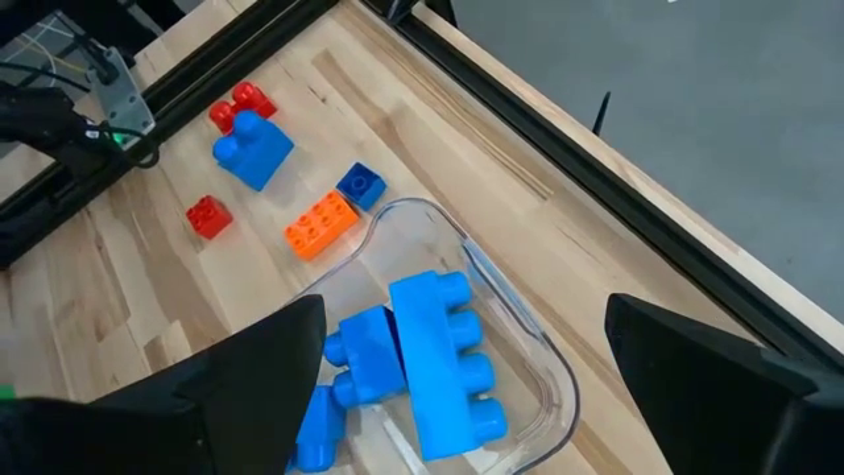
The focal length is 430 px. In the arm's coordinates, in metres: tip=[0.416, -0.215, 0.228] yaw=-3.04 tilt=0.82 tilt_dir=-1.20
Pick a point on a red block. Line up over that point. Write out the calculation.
Red block: at (209, 217)
Where the gripper would land: (531, 392)
Error right in the image ≈ -0.301 m
Error up in the image ≈ 0.167 m
Image right, in the arm's axes = (cos(yaw), sin(yaw)) = (cos(-3.04), sin(-3.04)) = (-0.995, -0.101)
Image up, in the arm's axes = (-sin(yaw), cos(yaw)) = (0.101, -0.995)
Move = error right × image right + error up × image up = -0.301 × (-0.995, -0.101) + 0.167 × (0.101, -0.995) = (0.316, -0.136) m
Goal = tip + move = (0.416, -0.215) + (0.316, -0.136) = (0.732, -0.351) m
Distance to move = √(0.316² + (-0.136)²) = 0.344 m
Already lined up (within 0.02 m)? 0.344 ≥ 0.02, so no
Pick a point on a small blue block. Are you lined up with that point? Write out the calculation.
Small blue block: at (361, 185)
Where the gripper would land: (531, 392)
Error right in the image ≈ -0.135 m
Error up in the image ≈ 0.180 m
Image right, in the arm's axes = (cos(yaw), sin(yaw)) = (cos(-3.04), sin(-3.04)) = (-0.995, -0.101)
Image up, in the arm's axes = (-sin(yaw), cos(yaw)) = (0.101, -0.995)
Move = error right × image right + error up × image up = -0.135 × (-0.995, -0.101) + 0.180 × (0.101, -0.995) = (0.153, -0.165) m
Goal = tip + move = (0.416, -0.215) + (0.153, -0.165) = (0.569, -0.380) m
Distance to move = √(0.153² + (-0.165)²) = 0.225 m
Lined up (within 0.02 m)? 0.225 ≥ 0.02, so no
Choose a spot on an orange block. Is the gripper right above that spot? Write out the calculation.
Orange block: at (330, 218)
Where the gripper would land: (531, 392)
Error right in the image ≈ -0.165 m
Error up in the image ≈ 0.149 m
Image right, in the arm's axes = (cos(yaw), sin(yaw)) = (cos(-3.04), sin(-3.04)) = (-0.995, -0.101)
Image up, in the arm's axes = (-sin(yaw), cos(yaw)) = (0.101, -0.995)
Move = error right × image right + error up × image up = -0.165 × (-0.995, -0.101) + 0.149 × (0.101, -0.995) = (0.179, -0.132) m
Goal = tip + move = (0.416, -0.215) + (0.179, -0.132) = (0.595, -0.347) m
Distance to move = √(0.179² + (-0.132)²) = 0.222 m
Lined up (within 0.02 m)? 0.222 ≥ 0.02, so no
